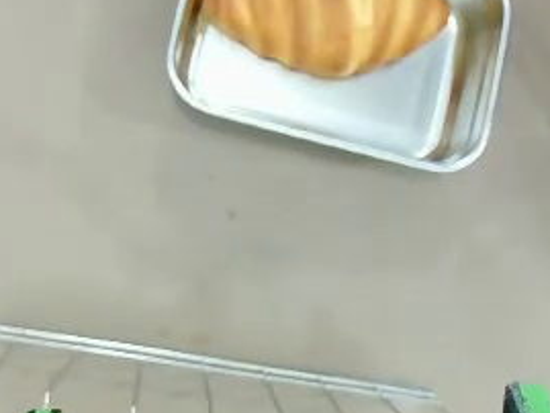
(1) Depth reading at the surface at <501, 342>?
A. 98 cm B. 47 cm
Solution: B
(2) Depth of the surface at <454, 7> from the viewer?
A. 77 cm B. 26 cm C. 45 cm D. 132 cm
Solution: C
(3) Tell me the distance from the camera to the surface at <172, 221>.
A. 45 cm B. 80 cm
Solution: A
(4) How far back from the lens is the surface at <309, 43>?
A. 9 cm B. 4 cm C. 42 cm D. 20 cm
Solution: C
(5) what is distance of the surface at <456, 109> to the camera
A. 47 cm B. 23 cm C. 93 cm D. 187 cm
Solution: A
(6) In three-dimensional space, how far apart are the surface at <454, 7> and the surface at <133, 41>?
A. 10 cm B. 20 cm
Solution: B
